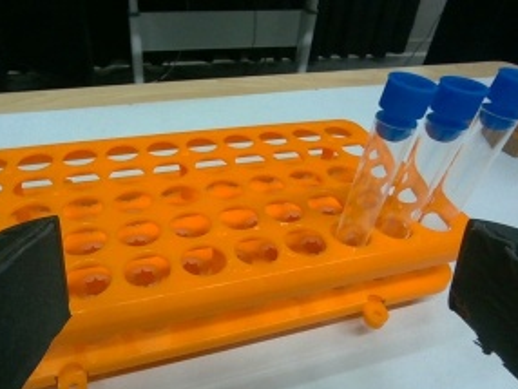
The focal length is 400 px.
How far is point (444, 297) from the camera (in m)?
0.213
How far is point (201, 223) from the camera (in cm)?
17.9
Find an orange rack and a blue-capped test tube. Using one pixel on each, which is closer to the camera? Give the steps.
Orange rack: pixel (211, 266), depth: about 16.5 cm
Blue-capped test tube: pixel (408, 91), depth: about 12.6 cm
Comparison: 12.6 < 16.5
Answer: blue-capped test tube
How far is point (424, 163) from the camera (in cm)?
15.6
